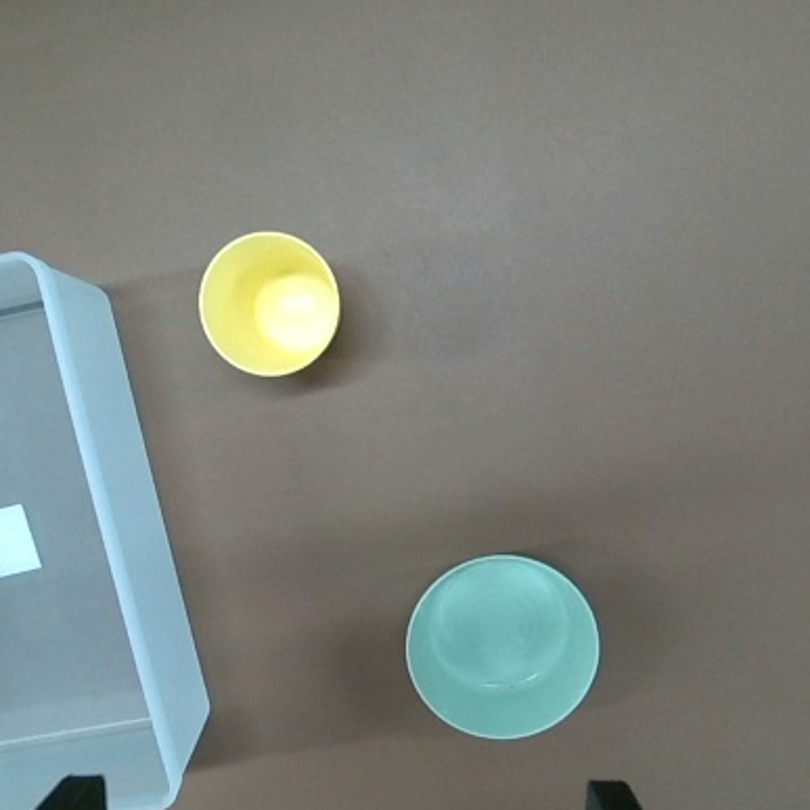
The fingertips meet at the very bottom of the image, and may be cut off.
Current distance from fingertips to the yellow cup at (266, 287)?
Approximately 0.403 m
how far left-right is the mint-green bowl at (505, 635) relative to the hand
Right by 0.079 m
Find the depth of the mint-green bowl at (505, 635).
Approximately 0.545 m
